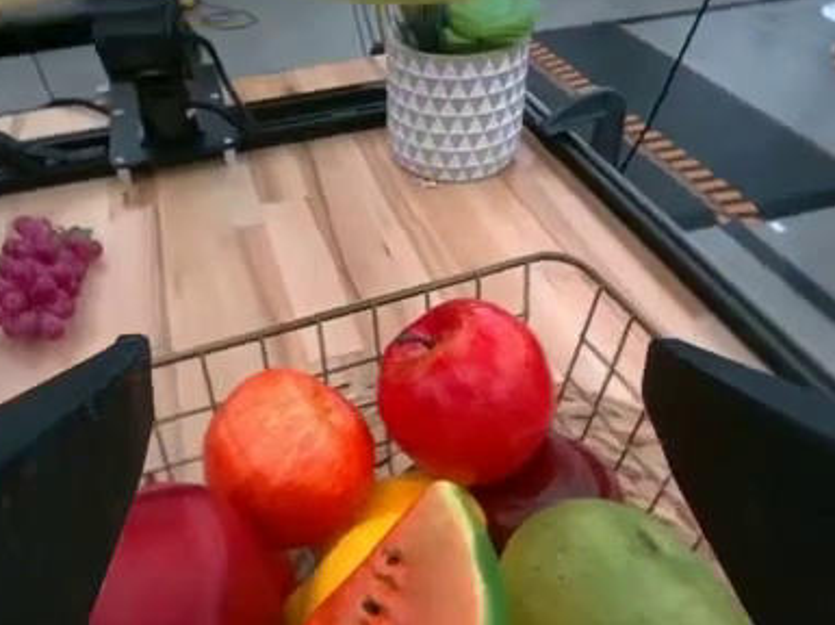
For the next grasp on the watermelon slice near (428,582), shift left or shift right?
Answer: right
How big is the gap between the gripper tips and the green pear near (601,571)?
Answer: 15.6 centimeters
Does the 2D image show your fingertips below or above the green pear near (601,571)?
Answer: above
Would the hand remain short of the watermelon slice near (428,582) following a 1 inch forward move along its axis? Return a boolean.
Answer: true
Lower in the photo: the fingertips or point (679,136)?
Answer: the fingertips
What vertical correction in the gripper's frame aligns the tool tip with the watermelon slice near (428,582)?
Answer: 10.1 centimeters down
